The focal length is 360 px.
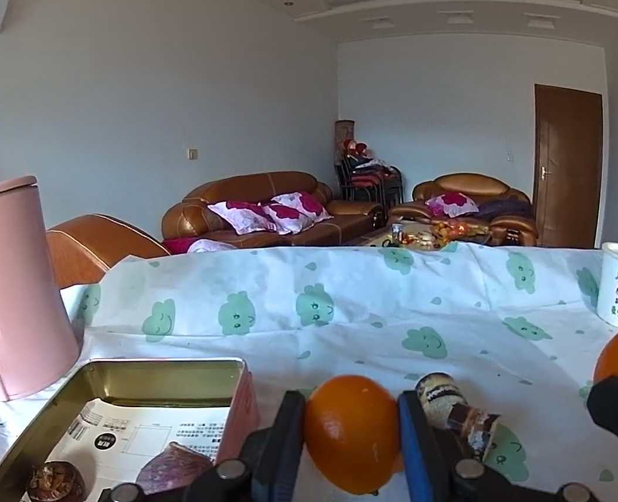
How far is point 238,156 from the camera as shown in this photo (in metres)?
3.305

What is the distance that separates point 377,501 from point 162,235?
2.771 m

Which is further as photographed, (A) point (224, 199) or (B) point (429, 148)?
(B) point (429, 148)

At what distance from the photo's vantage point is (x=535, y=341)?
12.34 inches

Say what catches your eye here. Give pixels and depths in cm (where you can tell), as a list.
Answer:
- printed paper sheet [127,438]: 21.7 cm
- tin [39,438]
- orange [353,433]: 9.6 cm
- dark brown fruit [57,486]
- table [338,315]: 40.0 cm
- pink kettle [4,292]

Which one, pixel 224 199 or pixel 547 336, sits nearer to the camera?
pixel 547 336

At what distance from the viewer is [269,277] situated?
1.440 feet

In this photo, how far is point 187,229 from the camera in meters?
2.490

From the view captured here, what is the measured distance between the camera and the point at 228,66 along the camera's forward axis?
10.079 ft

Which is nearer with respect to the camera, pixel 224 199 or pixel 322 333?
pixel 322 333

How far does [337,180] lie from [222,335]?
14.106 feet

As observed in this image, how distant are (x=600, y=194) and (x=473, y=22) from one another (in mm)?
2576

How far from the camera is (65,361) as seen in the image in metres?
0.316

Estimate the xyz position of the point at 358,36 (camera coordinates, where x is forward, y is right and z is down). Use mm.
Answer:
(4226, 564, -2967)

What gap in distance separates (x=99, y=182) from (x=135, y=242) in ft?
4.453

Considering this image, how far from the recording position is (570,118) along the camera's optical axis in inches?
128.81

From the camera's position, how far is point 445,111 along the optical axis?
4.033 metres

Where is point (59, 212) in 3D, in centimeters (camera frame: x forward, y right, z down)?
(194.3, -164.6, -32.3)
